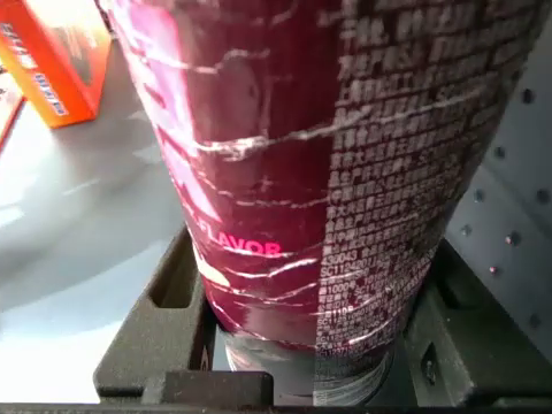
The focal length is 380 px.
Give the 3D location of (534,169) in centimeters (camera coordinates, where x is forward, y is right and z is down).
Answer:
(15.7, 10.9, -1.6)

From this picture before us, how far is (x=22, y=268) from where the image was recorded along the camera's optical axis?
0.253m

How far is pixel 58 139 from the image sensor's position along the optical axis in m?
0.343

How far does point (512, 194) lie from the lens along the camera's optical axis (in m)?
0.172

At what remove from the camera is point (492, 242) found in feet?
0.631

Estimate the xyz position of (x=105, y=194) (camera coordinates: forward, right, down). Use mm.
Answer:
(294, -133, -9)

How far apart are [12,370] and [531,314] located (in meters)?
0.267

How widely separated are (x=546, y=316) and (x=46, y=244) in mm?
299

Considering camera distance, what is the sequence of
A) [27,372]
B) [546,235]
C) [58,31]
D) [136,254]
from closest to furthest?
[546,235], [27,372], [136,254], [58,31]

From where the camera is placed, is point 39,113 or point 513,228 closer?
point 513,228

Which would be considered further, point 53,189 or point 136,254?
point 53,189

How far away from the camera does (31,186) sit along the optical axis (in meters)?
0.305

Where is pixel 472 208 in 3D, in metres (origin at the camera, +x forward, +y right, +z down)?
(0.205, 0.107, 0.001)

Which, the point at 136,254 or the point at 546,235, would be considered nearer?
the point at 546,235

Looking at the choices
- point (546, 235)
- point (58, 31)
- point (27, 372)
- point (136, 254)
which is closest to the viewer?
point (546, 235)

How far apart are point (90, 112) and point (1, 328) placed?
0.191 m

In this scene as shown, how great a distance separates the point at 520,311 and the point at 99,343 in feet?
0.719

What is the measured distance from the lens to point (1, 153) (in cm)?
33.4

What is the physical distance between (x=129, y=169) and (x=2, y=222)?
98 mm

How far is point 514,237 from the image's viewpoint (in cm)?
17.6

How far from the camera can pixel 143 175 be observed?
303 millimetres

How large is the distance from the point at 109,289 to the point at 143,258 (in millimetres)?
27

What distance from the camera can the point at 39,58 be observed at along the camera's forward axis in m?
0.286
